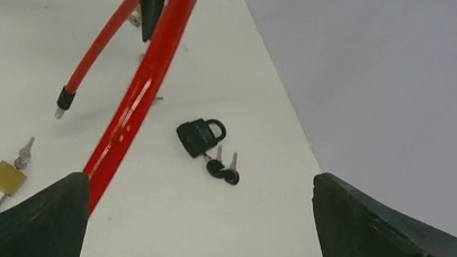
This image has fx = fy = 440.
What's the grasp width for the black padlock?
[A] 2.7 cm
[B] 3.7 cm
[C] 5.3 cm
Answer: [C] 5.3 cm
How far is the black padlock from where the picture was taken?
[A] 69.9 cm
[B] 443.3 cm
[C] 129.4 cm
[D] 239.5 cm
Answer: [A] 69.9 cm
